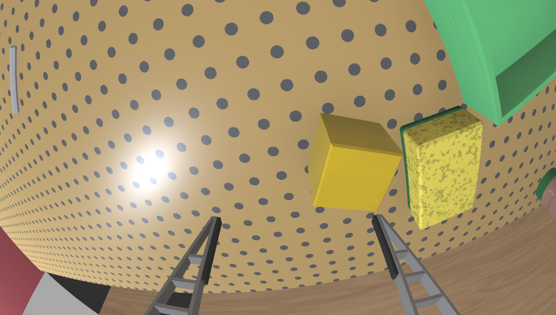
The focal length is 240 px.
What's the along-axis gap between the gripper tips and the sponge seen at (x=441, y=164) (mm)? About 34 millimetres.
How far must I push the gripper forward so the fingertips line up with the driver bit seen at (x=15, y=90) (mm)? 69 millimetres ahead.
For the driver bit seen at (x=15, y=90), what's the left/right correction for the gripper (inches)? Probably 12.0 inches left.
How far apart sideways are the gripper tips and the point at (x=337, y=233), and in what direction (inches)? Looks like 2.0 inches right.
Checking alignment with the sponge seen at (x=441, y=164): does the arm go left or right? Confirmed: right.
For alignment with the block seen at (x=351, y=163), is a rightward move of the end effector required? Yes
